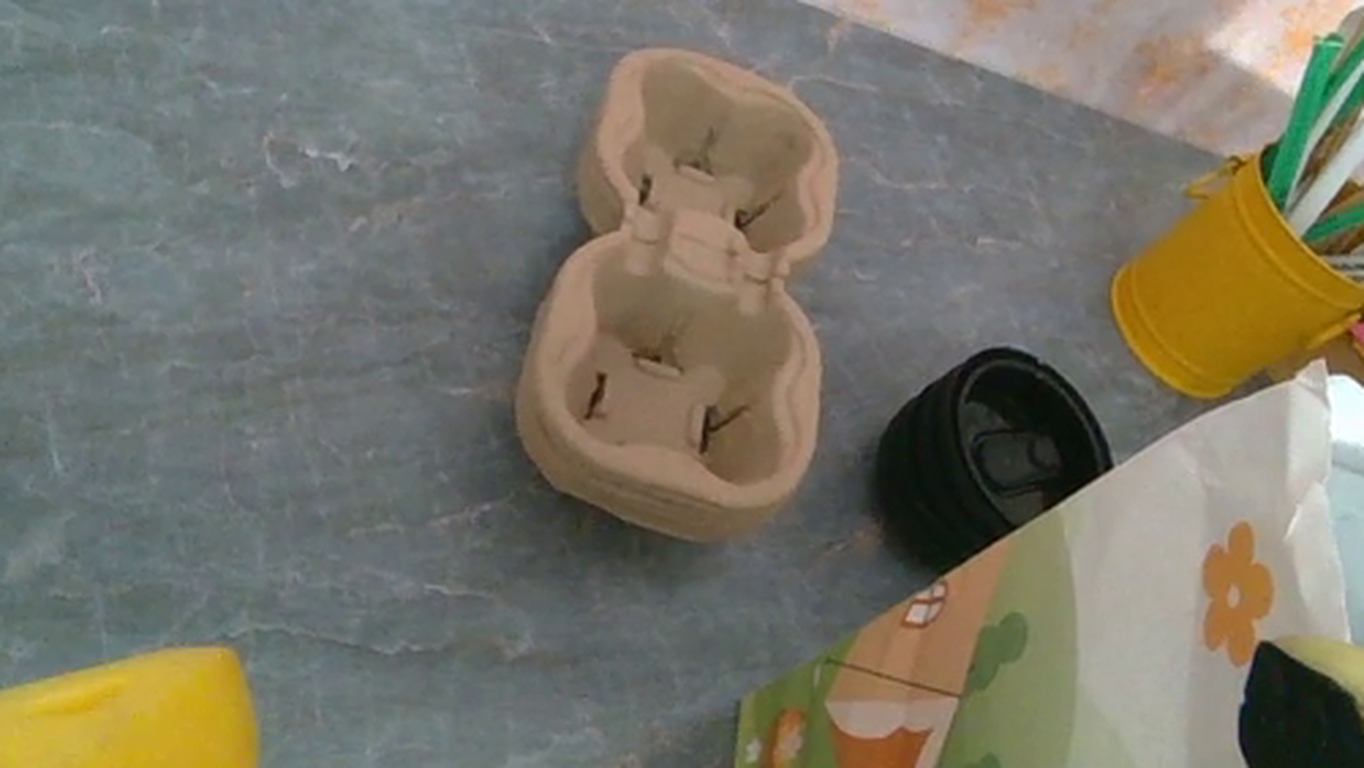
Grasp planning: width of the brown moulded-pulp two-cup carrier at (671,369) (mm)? 96 millimetres
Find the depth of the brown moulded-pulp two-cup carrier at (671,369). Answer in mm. 429 millimetres
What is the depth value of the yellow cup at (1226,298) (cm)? 55.4 centimetres
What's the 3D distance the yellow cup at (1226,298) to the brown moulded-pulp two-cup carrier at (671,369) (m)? 0.309 metres
